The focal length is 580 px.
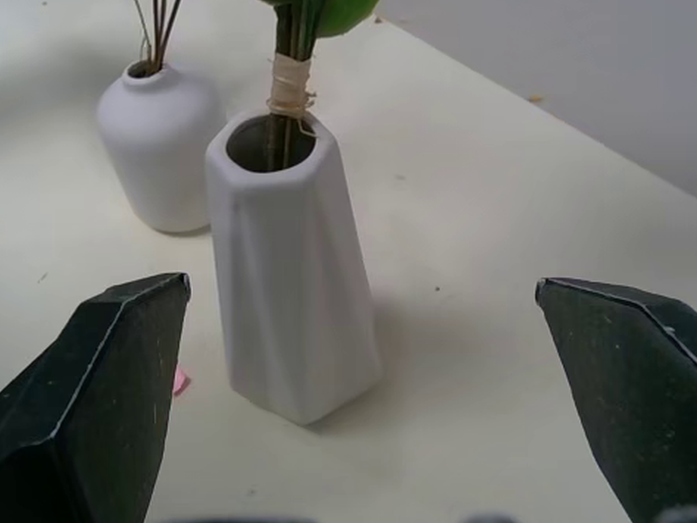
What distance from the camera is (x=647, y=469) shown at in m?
0.077

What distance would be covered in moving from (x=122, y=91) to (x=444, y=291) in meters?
0.202

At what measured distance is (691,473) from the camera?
6.9 centimetres

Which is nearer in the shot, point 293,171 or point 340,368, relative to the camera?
point 293,171

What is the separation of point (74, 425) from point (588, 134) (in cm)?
40.9

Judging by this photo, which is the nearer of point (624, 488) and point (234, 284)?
point (624, 488)

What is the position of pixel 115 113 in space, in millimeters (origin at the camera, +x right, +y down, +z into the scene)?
(-122, -77, 294)

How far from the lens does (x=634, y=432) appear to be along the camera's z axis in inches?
3.12

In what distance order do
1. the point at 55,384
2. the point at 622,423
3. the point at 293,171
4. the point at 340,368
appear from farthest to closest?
the point at 340,368, the point at 293,171, the point at 622,423, the point at 55,384

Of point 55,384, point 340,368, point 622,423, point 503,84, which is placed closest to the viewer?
point 55,384

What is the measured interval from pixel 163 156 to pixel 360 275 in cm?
14.0

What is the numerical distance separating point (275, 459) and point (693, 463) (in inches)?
8.57

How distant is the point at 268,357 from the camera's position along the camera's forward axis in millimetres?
241

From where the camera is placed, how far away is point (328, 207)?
195mm

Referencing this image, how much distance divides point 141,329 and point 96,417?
1.7cm

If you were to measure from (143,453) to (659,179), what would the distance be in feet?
1.248

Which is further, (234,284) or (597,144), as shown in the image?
(597,144)

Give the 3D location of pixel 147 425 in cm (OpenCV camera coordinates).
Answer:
(-2.8, 2.3, 8.0)

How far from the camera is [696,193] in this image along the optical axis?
0.368m

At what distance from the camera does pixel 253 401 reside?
27.7cm

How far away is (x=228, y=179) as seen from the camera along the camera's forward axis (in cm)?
18.6

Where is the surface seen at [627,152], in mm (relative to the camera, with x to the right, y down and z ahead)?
(185, -73, 393)

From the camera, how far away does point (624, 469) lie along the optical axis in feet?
0.268
